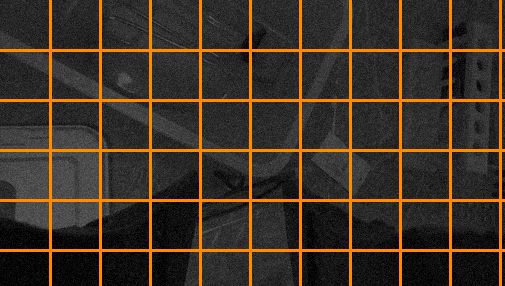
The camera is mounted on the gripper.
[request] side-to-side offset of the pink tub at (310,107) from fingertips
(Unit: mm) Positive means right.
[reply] 60
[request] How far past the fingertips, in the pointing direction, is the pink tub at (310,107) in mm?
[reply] 99
